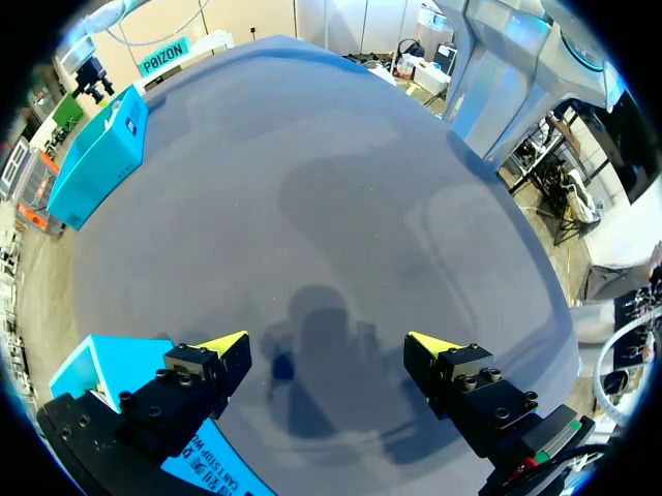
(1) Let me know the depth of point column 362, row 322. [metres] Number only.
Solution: 0.248
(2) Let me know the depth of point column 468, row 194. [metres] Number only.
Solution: 0.315
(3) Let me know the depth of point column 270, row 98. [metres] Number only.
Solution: 0.391
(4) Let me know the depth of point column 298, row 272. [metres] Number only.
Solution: 0.267
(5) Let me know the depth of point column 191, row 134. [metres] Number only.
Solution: 0.357
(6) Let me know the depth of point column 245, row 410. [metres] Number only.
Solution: 0.206
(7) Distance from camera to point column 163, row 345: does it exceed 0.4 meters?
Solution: nope
